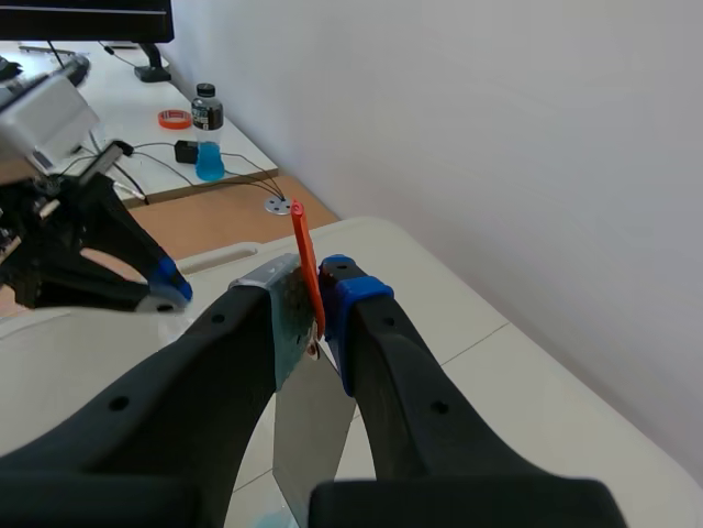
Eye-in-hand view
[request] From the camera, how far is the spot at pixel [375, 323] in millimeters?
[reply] About 91 mm
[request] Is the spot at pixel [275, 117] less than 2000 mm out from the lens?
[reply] Yes
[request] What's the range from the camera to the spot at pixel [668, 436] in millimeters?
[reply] About 581 mm
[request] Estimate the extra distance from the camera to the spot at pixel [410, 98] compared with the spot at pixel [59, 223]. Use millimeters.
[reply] About 515 mm
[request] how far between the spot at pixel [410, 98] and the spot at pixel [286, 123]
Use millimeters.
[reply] About 432 mm
